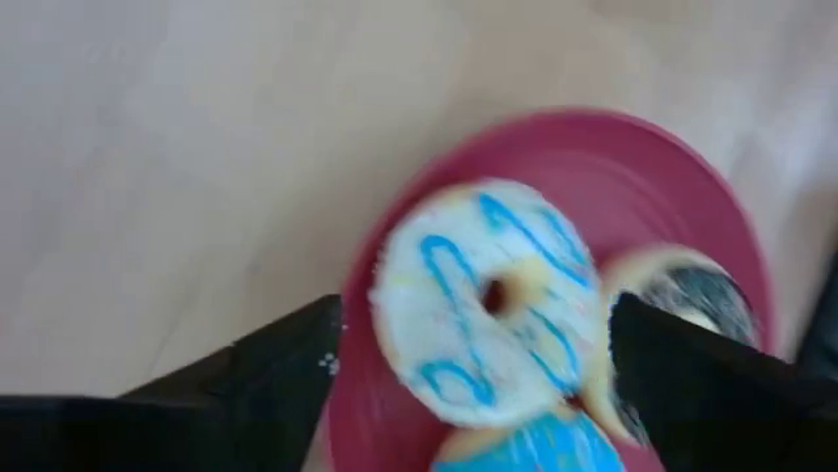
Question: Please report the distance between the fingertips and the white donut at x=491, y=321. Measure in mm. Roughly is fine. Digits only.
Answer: 29

